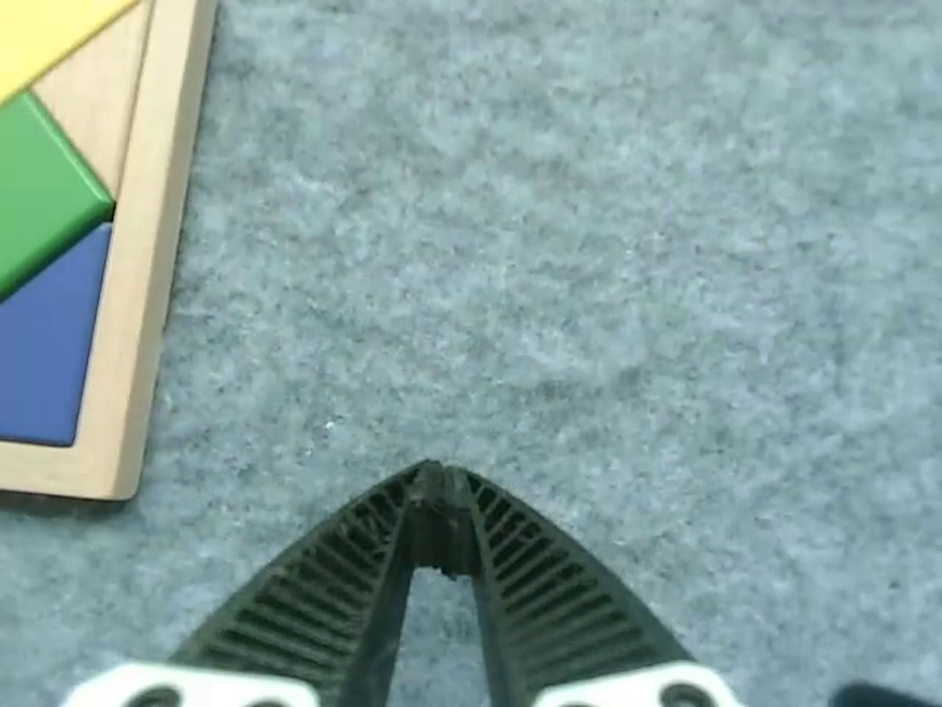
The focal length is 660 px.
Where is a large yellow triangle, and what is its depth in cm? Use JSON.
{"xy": [40, 30], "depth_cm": 14.8}
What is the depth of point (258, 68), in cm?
15.4
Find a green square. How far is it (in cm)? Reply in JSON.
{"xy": [53, 199], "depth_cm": 14.1}
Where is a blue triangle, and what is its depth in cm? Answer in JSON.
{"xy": [47, 317], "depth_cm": 13.9}
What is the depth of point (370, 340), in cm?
14.3
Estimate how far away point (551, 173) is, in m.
0.15
